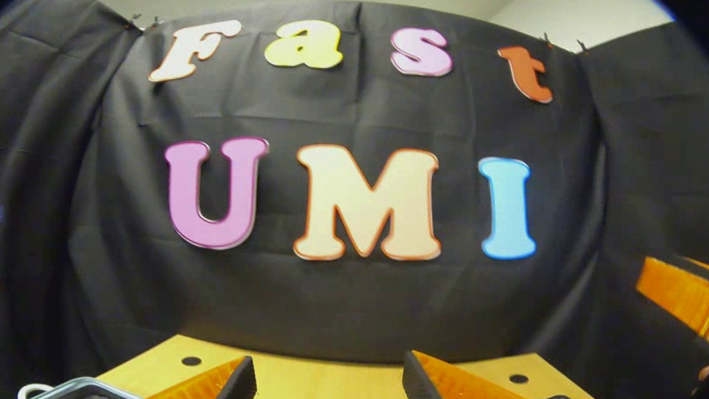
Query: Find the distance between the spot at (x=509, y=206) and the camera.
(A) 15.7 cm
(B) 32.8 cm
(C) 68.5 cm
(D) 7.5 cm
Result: C
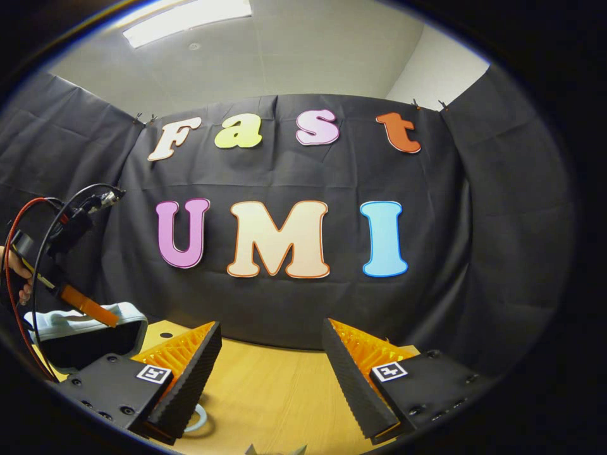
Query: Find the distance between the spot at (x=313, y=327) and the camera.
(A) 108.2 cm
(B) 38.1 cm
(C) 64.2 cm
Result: C
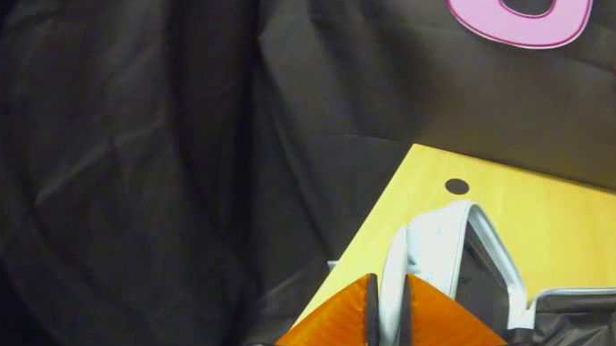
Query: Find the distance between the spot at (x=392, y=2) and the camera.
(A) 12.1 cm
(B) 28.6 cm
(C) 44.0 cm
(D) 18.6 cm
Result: C
